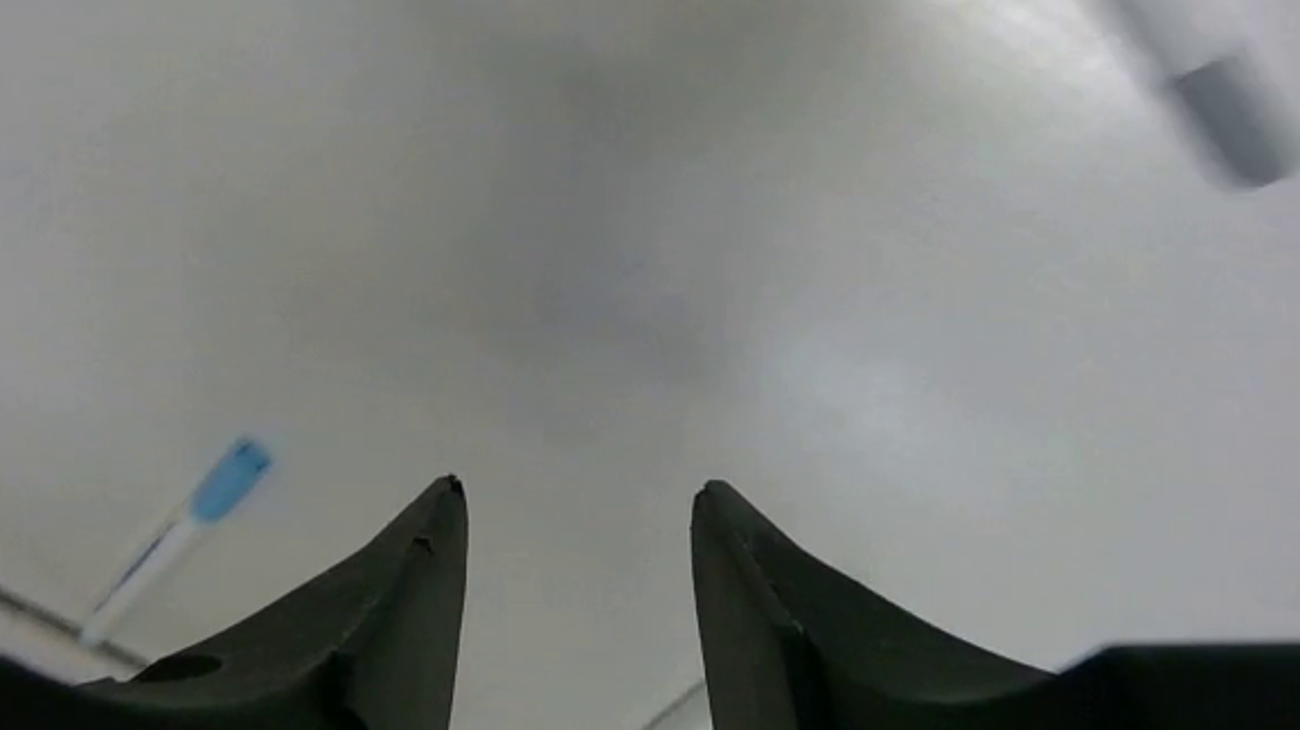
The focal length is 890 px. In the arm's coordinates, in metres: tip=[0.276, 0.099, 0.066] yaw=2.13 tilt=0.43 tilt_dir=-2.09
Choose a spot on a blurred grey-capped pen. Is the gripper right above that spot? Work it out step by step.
Blurred grey-capped pen: pixel (1208, 68)
Spot straight below the gripper: (652, 301)
Error right in the picture ~ 0.110 m
Error up in the picture ~ 0.060 m
Picture right, in the arm's axes = (cos(yaw), sin(yaw)) = (cos(2.13), sin(2.13)) = (-0.531, 0.848)
Picture up, in the arm's axes = (-sin(yaw), cos(yaw)) = (-0.848, -0.531)
Move = error right * picture right + error up * picture up = 0.110 * (-0.531, 0.848) + 0.060 * (-0.848, -0.531) = (-0.109, 0.061) m
New position = tip + move = (0.276, 0.099) + (-0.109, 0.061) = (0.167, 0.160) m
Distance to move = sqrt((-0.109)**2 + 0.061**2) = 0.125 m
Lined up (within 0.02 m)? 0.125 >= 0.02, so no
